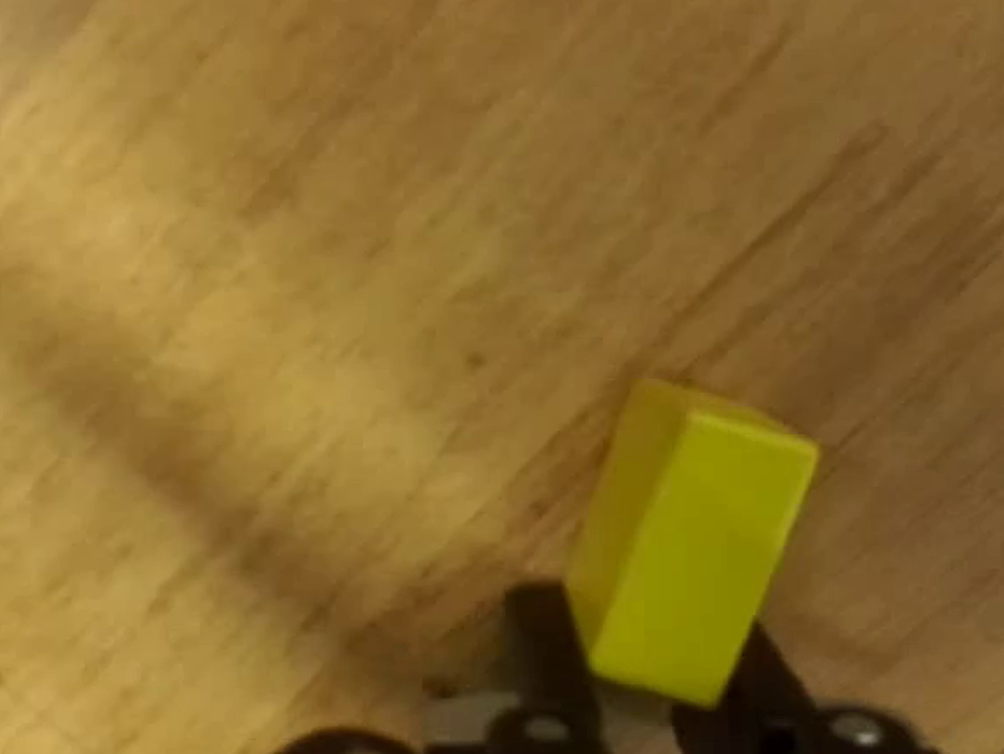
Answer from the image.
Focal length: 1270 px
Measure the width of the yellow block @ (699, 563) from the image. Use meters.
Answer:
0.024 meters or so.
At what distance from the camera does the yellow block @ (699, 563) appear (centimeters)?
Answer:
The camera is 14.6 centimeters from the yellow block @ (699, 563).
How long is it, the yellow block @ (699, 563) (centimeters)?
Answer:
My estimate is 3.6 centimeters.
